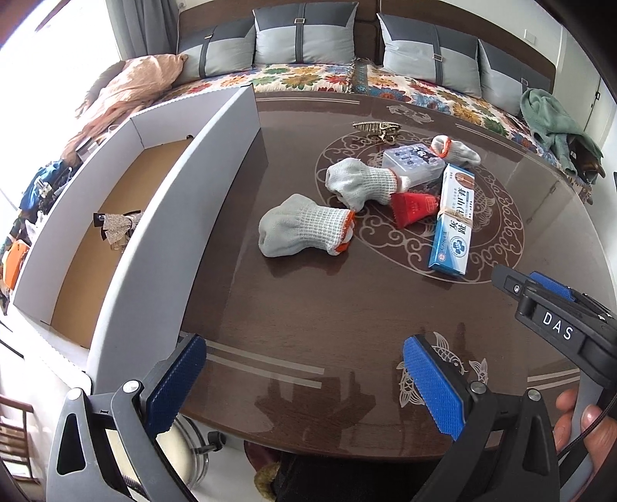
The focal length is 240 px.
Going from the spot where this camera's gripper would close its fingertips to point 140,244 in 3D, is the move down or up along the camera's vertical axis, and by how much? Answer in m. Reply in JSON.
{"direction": "up", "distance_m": 0.054}

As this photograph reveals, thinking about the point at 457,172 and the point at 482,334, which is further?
the point at 457,172

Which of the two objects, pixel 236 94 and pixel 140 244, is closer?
pixel 140 244

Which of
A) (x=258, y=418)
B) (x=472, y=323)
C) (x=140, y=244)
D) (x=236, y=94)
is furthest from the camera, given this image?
(x=236, y=94)

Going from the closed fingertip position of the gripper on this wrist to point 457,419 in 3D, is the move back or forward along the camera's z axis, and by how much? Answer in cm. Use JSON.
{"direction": "back", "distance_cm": 7.5}

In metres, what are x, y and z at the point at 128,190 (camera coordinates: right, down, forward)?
(-0.341, -0.154, 0.358)

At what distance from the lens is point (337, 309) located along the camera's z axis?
0.231 m

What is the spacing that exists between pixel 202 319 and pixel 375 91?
36.67 inches

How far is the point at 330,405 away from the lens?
0.187 meters

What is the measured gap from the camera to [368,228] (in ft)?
0.905

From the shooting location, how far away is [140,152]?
1.398 ft

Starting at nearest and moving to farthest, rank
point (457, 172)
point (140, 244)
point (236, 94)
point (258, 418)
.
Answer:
point (140, 244)
point (258, 418)
point (457, 172)
point (236, 94)

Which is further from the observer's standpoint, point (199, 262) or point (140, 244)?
point (199, 262)

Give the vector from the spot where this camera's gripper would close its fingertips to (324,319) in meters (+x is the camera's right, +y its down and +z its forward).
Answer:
(0.022, 0.015, 0.096)

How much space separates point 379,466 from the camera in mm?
156

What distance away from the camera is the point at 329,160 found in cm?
34.5

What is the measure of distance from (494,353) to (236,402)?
0.915ft

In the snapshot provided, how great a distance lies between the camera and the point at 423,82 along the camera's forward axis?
788mm

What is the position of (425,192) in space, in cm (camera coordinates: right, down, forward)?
(17.8, -11.0, 29.6)

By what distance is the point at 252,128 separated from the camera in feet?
1.238

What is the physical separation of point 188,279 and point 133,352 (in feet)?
0.358

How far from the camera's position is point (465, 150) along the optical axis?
29.6cm

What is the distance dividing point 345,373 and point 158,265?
0.197 m

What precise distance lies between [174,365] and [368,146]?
1.357 ft

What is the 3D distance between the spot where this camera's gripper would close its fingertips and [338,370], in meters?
0.099

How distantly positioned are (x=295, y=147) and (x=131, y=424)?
1.354 feet

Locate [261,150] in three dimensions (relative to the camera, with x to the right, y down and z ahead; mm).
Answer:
(-70, -206, 373)
